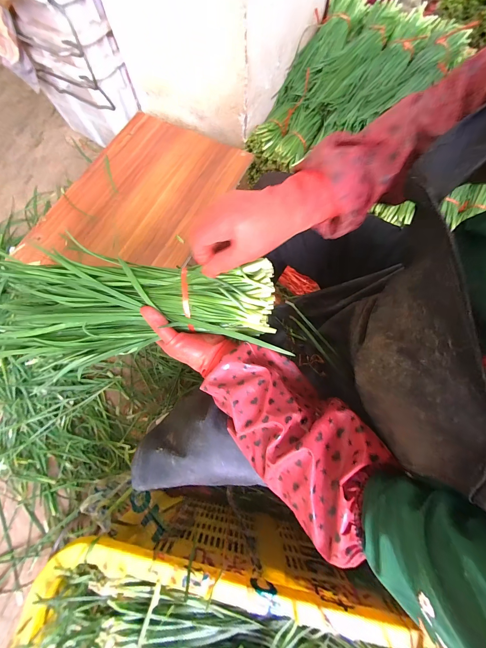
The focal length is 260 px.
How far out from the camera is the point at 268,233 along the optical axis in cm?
25.2

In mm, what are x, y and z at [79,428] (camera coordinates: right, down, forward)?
(-471, 291, 746)

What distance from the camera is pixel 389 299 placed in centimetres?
34.3

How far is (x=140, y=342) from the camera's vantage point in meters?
0.368

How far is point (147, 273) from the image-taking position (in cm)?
33.9

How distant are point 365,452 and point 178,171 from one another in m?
0.699

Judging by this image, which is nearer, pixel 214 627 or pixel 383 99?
pixel 214 627

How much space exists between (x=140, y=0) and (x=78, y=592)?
1.128 meters

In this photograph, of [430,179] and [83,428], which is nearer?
[430,179]

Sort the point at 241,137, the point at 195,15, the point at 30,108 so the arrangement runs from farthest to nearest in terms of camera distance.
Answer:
the point at 30,108 > the point at 241,137 > the point at 195,15

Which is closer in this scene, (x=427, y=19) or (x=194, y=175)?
(x=194, y=175)

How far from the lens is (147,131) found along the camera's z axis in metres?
0.655

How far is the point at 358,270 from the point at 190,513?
61.7 centimetres

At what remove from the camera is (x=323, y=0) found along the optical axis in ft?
2.996

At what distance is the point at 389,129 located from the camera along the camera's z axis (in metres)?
0.231

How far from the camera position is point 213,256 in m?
0.276

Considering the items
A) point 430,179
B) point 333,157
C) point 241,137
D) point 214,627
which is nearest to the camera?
point 430,179

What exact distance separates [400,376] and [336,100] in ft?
3.027

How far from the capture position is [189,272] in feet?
1.092

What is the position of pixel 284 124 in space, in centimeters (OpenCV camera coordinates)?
(13.0, -63.5, 76.0)

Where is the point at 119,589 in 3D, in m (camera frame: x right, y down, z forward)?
(-0.173, 0.365, 0.386)

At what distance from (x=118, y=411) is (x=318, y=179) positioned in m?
0.793

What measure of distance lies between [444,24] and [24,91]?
5.358ft
